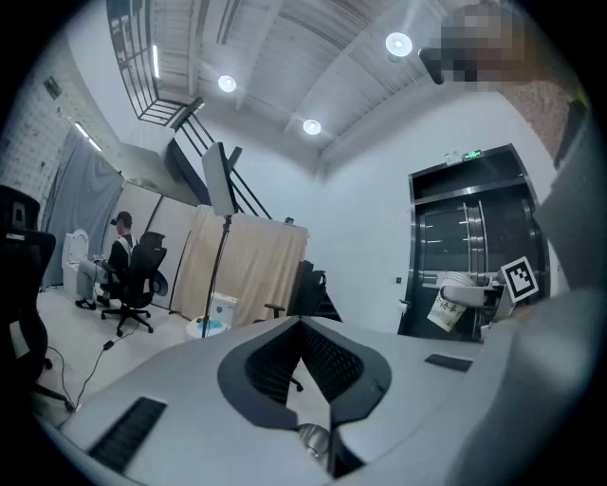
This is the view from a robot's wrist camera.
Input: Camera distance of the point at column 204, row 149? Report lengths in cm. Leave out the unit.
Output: 245.6
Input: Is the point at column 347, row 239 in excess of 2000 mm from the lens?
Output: yes
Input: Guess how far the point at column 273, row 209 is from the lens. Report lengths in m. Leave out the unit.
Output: 3.759
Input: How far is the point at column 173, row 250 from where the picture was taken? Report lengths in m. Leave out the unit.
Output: 1.807
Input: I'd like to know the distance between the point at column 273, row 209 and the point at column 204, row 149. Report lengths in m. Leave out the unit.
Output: 2.225
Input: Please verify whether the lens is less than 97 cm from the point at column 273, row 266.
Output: no
